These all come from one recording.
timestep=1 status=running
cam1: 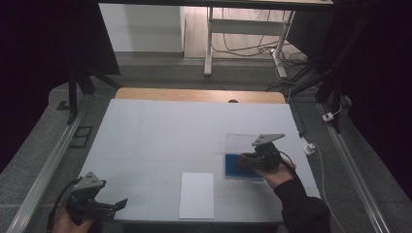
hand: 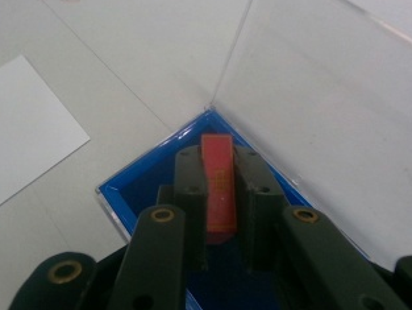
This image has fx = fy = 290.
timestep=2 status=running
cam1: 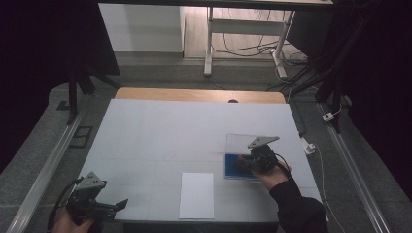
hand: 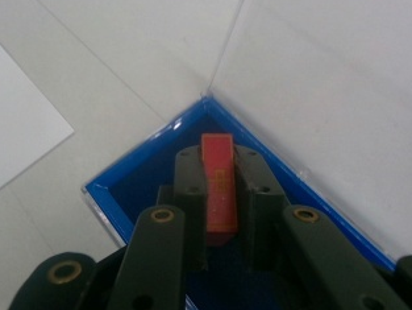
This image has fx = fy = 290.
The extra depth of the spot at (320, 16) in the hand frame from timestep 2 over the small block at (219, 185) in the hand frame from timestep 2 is 11 cm.
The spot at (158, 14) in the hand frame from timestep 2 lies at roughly 21 cm from the camera.
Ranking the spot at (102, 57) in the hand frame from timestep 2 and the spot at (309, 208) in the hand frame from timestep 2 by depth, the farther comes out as the spot at (102, 57) in the hand frame from timestep 2.
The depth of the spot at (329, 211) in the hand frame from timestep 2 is 13 cm.
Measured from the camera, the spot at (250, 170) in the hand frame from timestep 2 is 9 cm away.
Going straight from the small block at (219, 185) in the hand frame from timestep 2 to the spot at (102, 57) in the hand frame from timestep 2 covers 15 cm.
